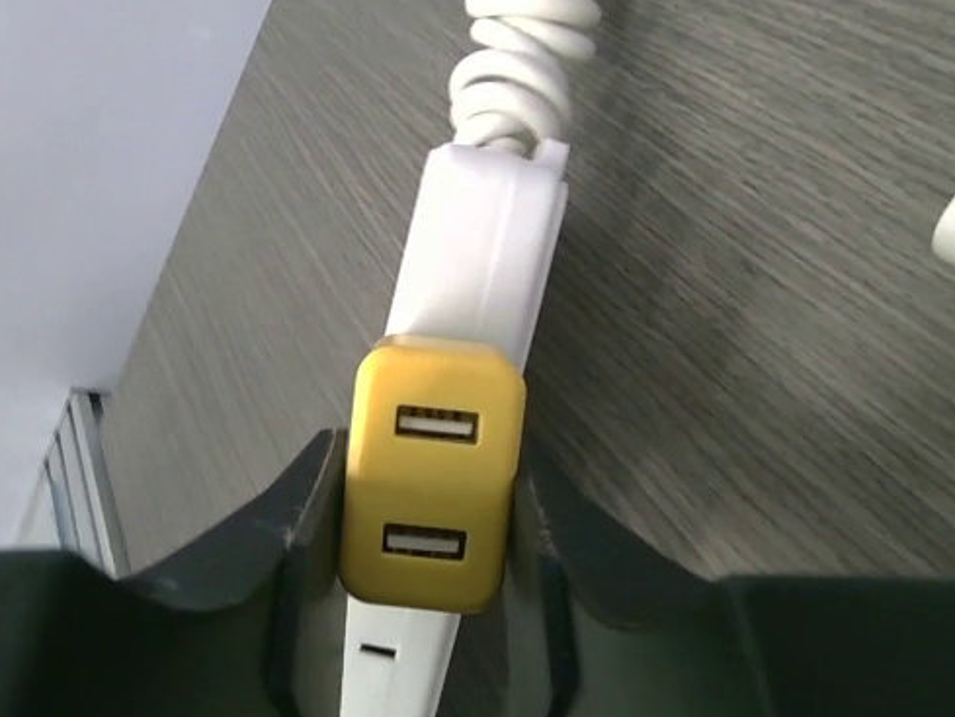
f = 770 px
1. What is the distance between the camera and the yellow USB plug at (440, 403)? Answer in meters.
0.115
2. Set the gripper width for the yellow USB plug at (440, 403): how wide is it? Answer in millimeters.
25
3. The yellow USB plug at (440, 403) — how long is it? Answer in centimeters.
4.1
